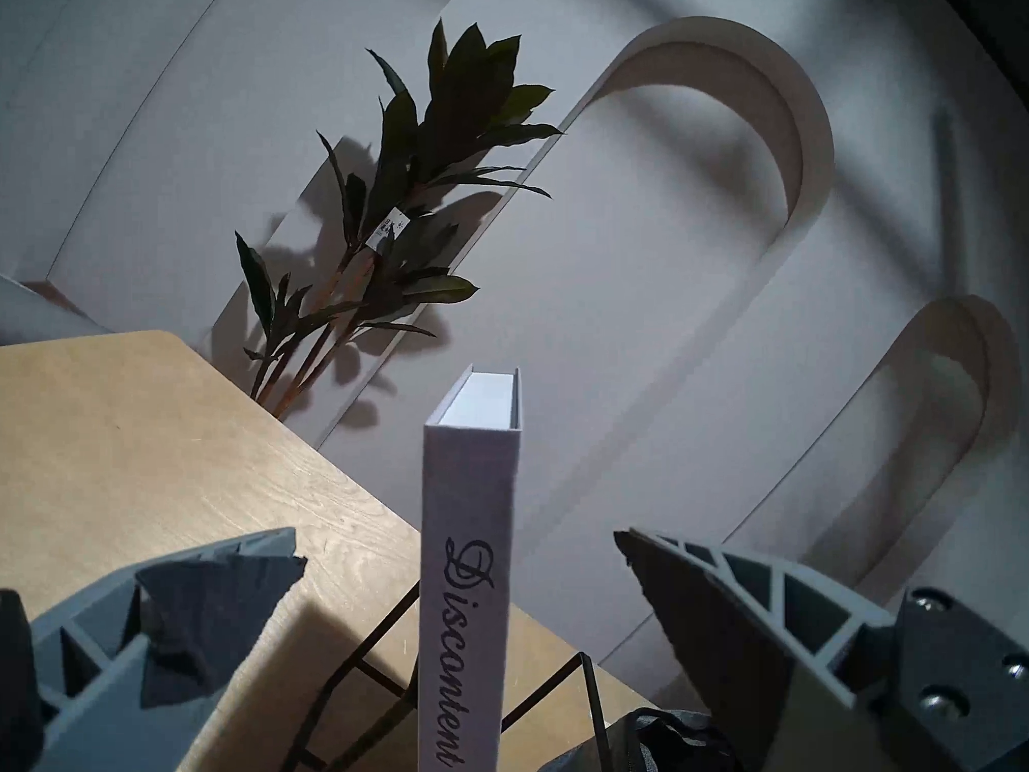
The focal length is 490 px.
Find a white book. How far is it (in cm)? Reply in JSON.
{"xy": [470, 432], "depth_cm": 14.6}
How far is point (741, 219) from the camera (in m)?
1.59
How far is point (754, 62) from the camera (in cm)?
145.5
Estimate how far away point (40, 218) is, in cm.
149.4
